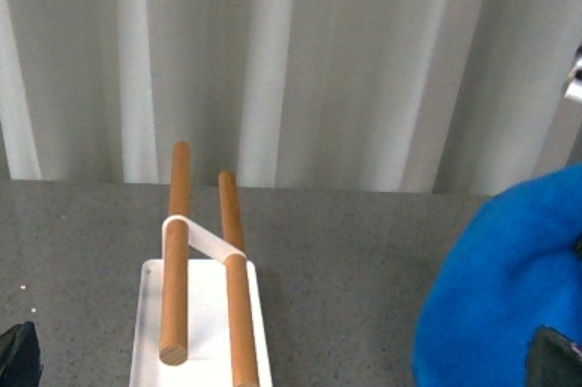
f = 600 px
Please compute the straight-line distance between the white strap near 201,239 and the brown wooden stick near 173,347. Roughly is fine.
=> 5 inches
